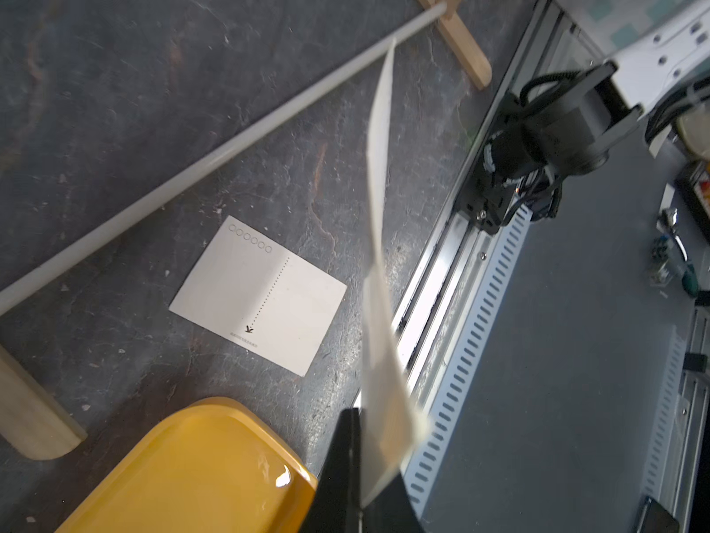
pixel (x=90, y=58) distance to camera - 275mm
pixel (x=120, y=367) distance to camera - 264mm
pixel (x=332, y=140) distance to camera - 343mm
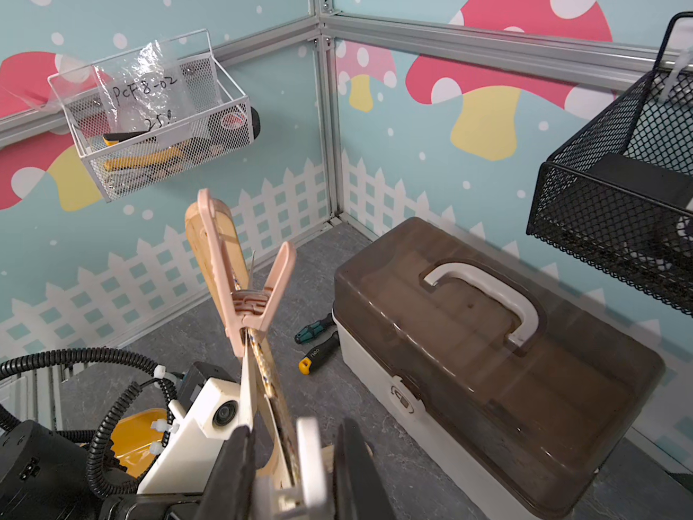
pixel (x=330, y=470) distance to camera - 90mm
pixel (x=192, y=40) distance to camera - 533mm
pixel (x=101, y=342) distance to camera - 723mm
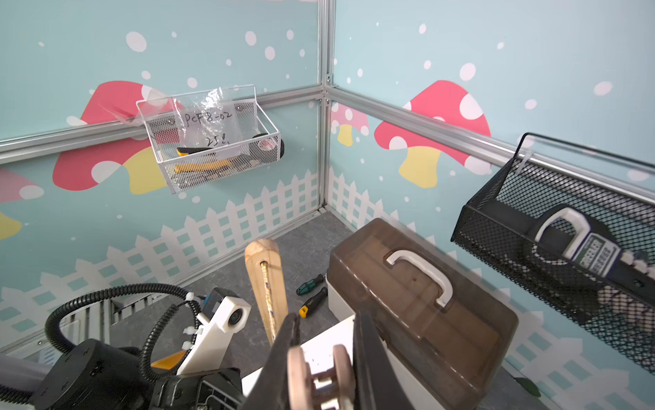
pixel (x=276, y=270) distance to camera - 187mm
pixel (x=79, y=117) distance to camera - 423mm
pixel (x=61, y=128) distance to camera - 413mm
